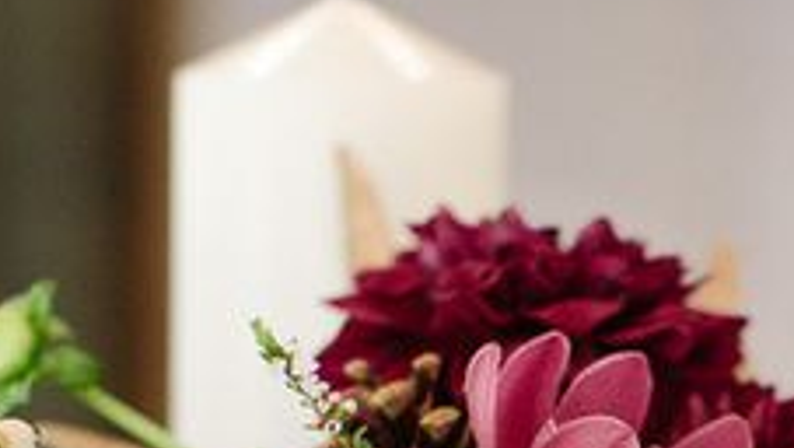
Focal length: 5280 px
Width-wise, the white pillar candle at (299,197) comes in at 82 mm.
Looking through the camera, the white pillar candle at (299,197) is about 1315 mm away.
